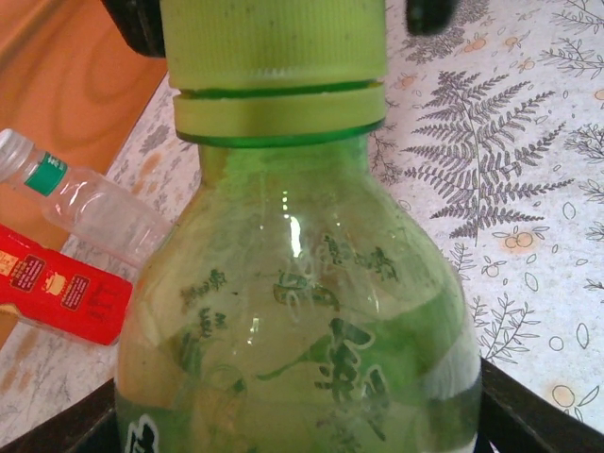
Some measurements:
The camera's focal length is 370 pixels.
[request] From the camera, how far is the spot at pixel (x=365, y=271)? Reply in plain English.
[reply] Roughly 2.5 inches from the viewpoint.
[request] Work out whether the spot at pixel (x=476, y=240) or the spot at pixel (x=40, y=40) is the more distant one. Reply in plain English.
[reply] The more distant is the spot at pixel (x=40, y=40).
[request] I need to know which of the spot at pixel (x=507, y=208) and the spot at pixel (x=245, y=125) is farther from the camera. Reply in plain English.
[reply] The farther one is the spot at pixel (x=507, y=208).
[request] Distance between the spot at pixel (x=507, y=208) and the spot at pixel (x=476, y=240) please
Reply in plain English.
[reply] roughly 1.0 inches
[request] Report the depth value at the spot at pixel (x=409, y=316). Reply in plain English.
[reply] The spot at pixel (x=409, y=316) sits about 2.5 inches away.
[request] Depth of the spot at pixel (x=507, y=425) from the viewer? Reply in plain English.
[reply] The camera is 2.3 inches from the spot at pixel (x=507, y=425).
